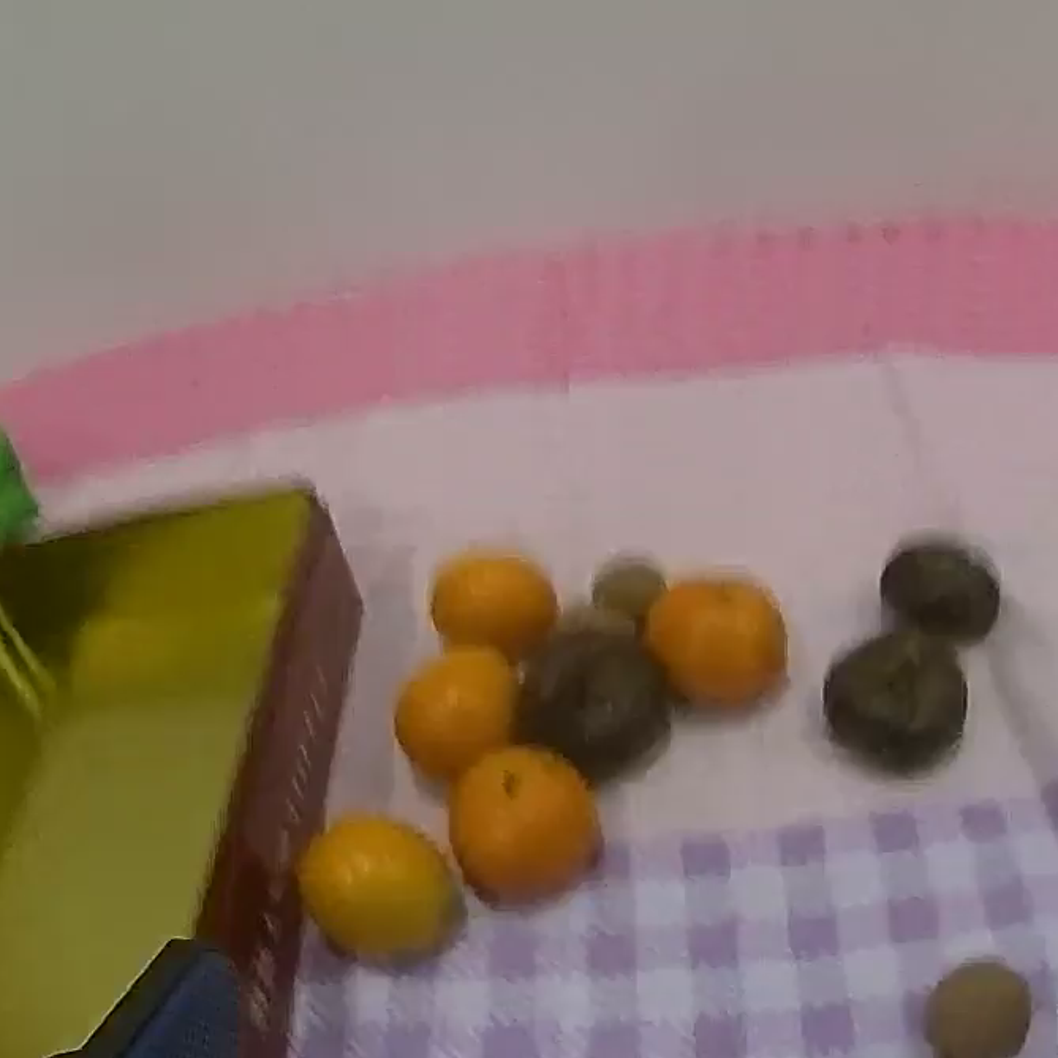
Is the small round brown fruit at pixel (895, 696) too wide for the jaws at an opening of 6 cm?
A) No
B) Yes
A) No
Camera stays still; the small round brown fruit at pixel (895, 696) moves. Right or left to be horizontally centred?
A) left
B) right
A) left
